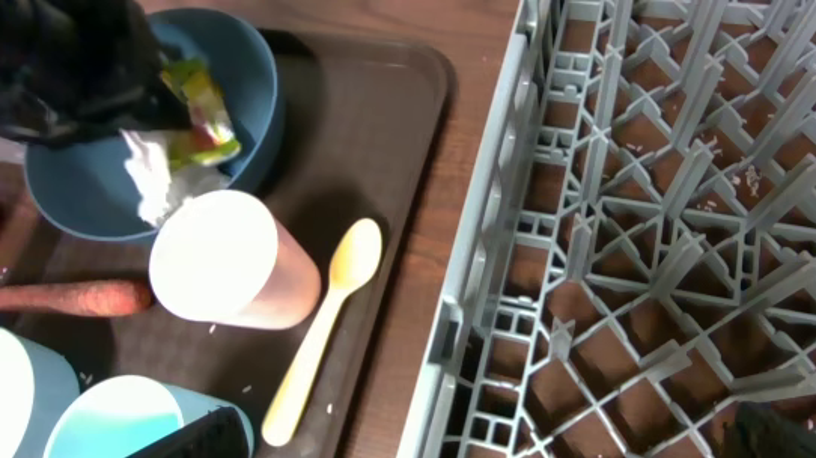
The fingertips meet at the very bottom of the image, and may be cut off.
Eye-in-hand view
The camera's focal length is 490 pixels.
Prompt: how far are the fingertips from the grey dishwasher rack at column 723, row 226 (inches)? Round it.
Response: around 11 inches

